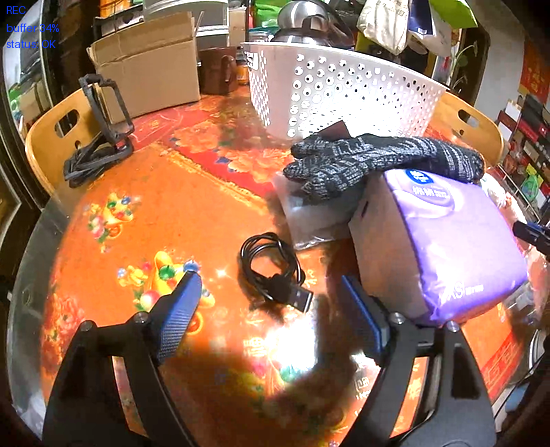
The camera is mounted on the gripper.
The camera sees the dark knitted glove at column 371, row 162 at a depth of 0.106 m.
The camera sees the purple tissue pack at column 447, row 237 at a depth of 0.073 m.
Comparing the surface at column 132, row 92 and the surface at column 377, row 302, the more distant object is the surface at column 132, row 92.
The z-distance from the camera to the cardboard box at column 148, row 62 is 0.266 m.
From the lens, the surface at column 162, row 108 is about 0.358 m away.
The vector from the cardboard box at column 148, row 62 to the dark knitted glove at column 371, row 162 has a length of 0.416 m.
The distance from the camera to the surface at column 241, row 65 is 0.409 m.
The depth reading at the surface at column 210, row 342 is 0.112 m.
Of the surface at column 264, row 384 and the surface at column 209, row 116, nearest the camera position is the surface at column 264, row 384.
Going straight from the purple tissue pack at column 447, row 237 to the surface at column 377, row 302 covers 0.047 m.
